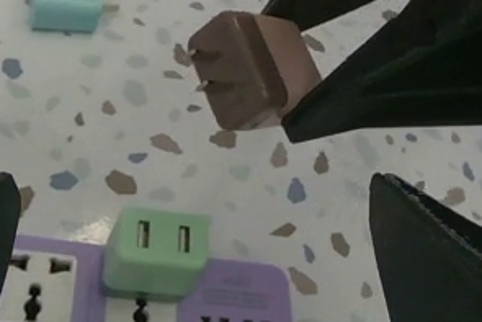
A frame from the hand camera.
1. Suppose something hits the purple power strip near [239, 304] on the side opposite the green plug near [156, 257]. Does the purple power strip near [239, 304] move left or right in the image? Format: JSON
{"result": "left"}
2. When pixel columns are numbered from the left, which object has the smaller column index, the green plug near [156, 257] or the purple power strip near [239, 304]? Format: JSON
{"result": "the green plug"}
